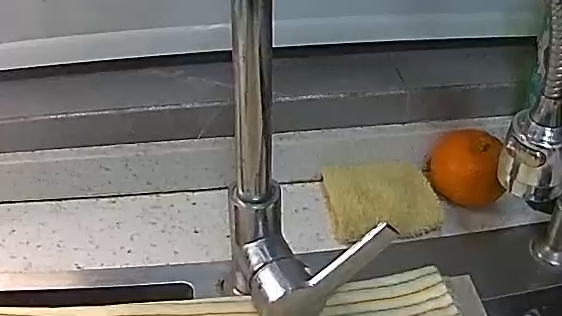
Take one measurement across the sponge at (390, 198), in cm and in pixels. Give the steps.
Physical span ≈ 9.5 cm
Edges: (327, 206), (435, 194)
Span in the image = √((435 - 327)² + (206 - 194)²) = 109 px
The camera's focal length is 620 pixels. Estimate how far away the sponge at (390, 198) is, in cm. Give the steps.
Distance from the camera = focal length · physical span / span in the image = 620 · 9.5 / 109 = 54.0 cm
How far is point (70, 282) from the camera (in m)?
0.477
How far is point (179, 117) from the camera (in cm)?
54.3
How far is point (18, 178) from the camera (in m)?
0.547
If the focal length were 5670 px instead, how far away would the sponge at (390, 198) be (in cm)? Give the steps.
Distance from the camera = focal length · physical span / span in the image = 5670 · 9.5 / 109 = 494.2 cm
